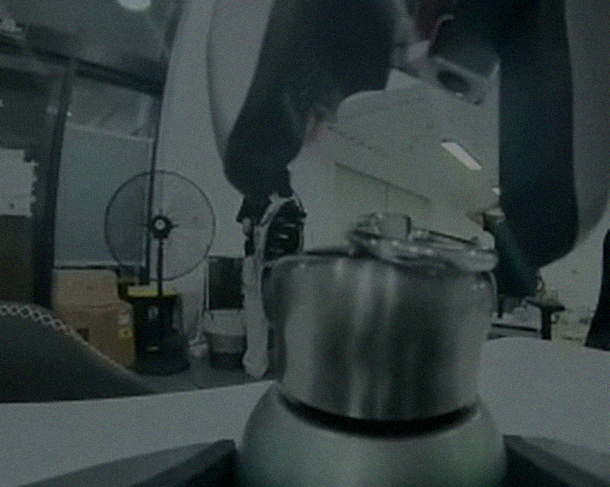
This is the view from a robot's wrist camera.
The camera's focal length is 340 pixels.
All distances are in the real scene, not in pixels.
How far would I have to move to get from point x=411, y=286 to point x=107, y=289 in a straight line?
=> 2.97 m
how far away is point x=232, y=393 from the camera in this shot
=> 0.30 m
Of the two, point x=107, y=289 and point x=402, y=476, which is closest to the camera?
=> Point x=402, y=476
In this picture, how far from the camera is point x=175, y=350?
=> 2.56 m
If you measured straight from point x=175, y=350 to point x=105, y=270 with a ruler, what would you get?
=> 0.98 m
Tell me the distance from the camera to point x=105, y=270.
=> 2.85 m
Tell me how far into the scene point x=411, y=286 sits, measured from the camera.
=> 0.06 m
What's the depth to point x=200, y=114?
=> 3.19 m
